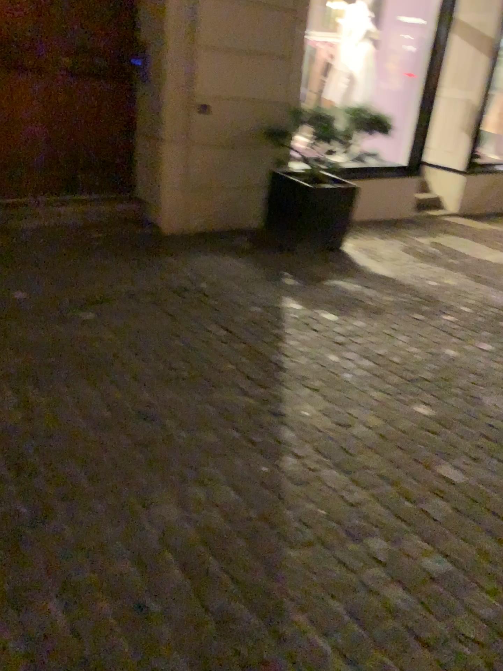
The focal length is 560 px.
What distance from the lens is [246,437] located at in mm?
2258

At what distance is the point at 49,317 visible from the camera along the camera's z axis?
3.25m

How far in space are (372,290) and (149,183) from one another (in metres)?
2.19

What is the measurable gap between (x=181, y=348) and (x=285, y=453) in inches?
40.8

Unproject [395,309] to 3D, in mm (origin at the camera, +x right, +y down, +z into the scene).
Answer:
(1029, -134, 3963)

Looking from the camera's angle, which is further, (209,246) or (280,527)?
(209,246)

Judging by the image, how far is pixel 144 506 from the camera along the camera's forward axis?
6.01 feet

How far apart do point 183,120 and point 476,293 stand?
2846 millimetres

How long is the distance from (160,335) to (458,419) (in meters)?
1.61

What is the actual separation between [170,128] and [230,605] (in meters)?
4.07

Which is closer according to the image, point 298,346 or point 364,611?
point 364,611

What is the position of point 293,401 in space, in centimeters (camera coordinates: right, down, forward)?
(20, 34, 257)

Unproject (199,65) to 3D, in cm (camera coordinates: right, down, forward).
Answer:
(-43, -218, 465)

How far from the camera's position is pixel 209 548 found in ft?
5.52

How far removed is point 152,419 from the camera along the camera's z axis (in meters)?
2.32

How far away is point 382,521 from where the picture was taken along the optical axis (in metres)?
1.85

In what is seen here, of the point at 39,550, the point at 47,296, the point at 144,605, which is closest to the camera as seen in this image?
the point at 144,605

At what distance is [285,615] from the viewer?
148 cm

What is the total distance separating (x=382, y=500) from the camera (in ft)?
6.40

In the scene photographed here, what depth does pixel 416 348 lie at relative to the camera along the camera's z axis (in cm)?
331

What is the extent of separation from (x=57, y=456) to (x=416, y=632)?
4.35 ft

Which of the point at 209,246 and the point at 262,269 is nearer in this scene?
the point at 262,269

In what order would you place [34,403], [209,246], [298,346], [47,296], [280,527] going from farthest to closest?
[209,246] > [47,296] > [298,346] > [34,403] > [280,527]
